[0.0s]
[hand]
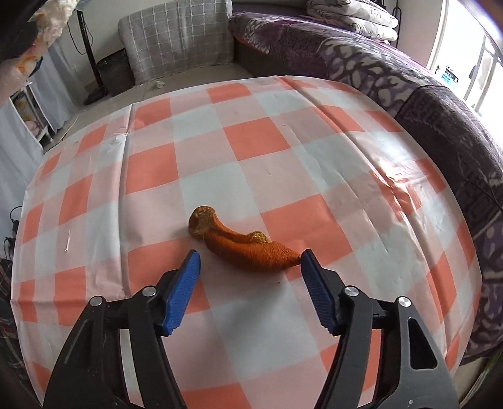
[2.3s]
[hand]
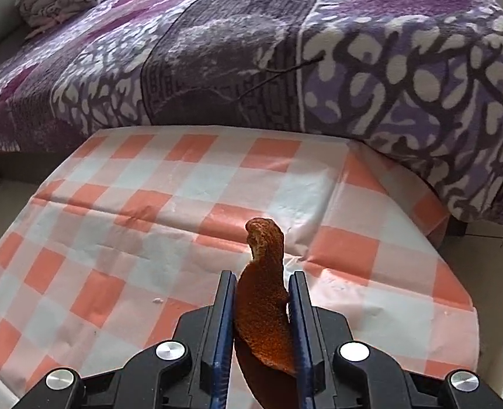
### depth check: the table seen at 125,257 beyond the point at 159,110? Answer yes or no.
No.

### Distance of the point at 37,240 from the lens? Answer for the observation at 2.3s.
The estimated depth of the point at 37,240 from the camera is 43.4 centimeters.

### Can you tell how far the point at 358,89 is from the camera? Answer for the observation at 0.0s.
The distance between the lens and the point at 358,89 is 31.9 centimeters.

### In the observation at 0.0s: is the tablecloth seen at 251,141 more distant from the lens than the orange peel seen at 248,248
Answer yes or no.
Yes.

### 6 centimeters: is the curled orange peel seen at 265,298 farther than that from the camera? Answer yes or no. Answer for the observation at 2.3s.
Yes.

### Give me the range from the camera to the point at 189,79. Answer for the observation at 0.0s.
The point at 189,79 lies at roughly 87.5 centimeters from the camera.

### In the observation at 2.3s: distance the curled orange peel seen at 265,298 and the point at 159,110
As the crow flies, the curled orange peel seen at 265,298 to the point at 159,110 is 48.9 centimeters.

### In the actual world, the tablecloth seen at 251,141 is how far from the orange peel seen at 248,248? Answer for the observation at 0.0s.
Taking depth into account, the tablecloth seen at 251,141 and the orange peel seen at 248,248 are 11.4 centimeters apart.

